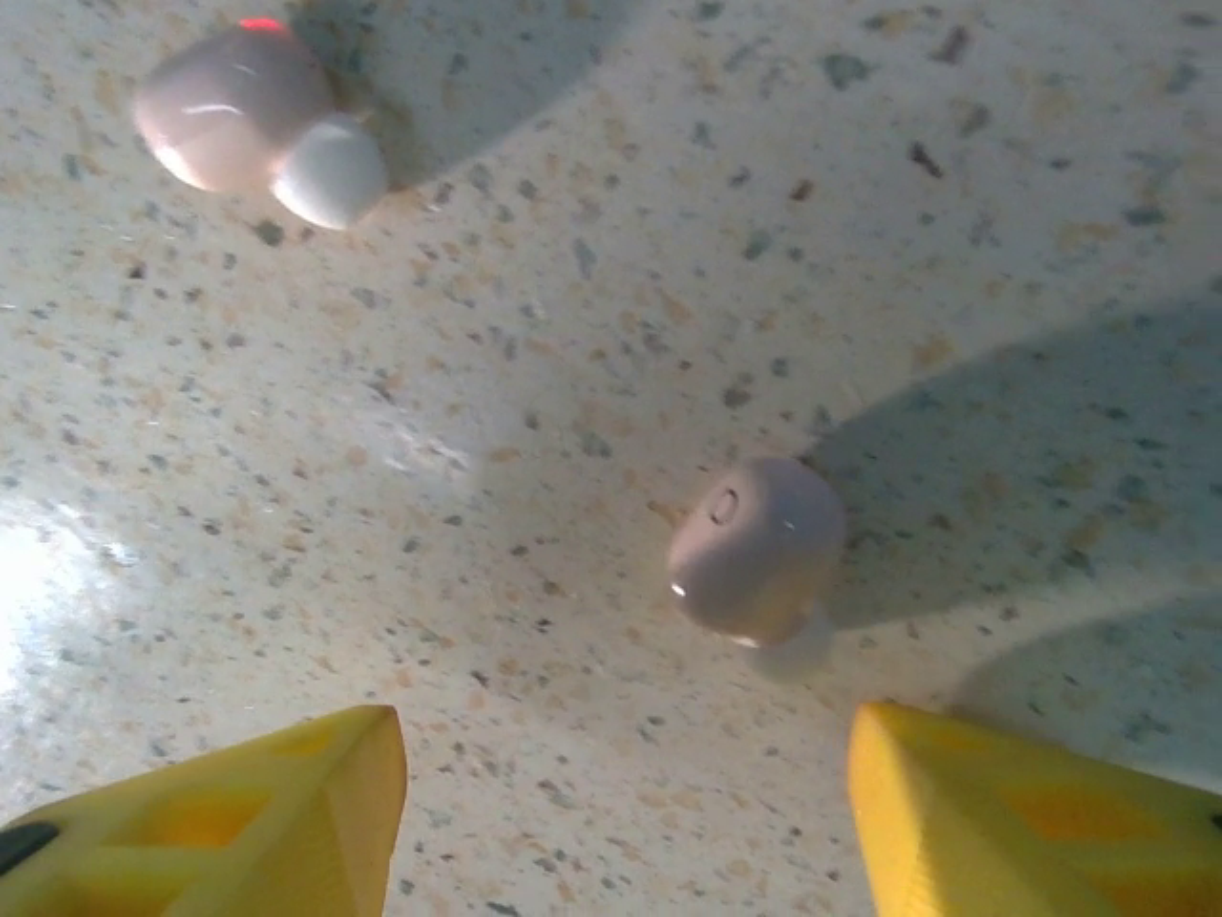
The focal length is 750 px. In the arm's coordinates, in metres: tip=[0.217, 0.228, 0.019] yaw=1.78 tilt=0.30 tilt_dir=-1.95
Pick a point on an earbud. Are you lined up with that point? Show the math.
Earbud: pixel (235, 113)
Spot straight below the gripper: (643, 697)
Error right in the image ≈ -0.041 m
Error up in the image ≈ 0.073 m
Image right, in the arm's axes = (cos(yaw), sin(yaw)) = (cos(1.78), sin(1.78)) = (-0.208, 0.978)
Image up, in the arm's axes = (-sin(yaw), cos(yaw)) = (-0.978, -0.208)
Move = error right * image right + error up * image up = -0.041 * (-0.208, 0.978) + 0.073 * (-0.978, -0.208) = (-0.063, -0.055) m
Goal = tip + move = (0.217, 0.228) + (-0.063, -0.055) = (0.154, 0.173) m
Length of the move = sqrt((-0.063)^2 + (-0.055)^2) = 0.084 m
Lined up (within 0.02 m)? 0.084 >= 0.02, so no
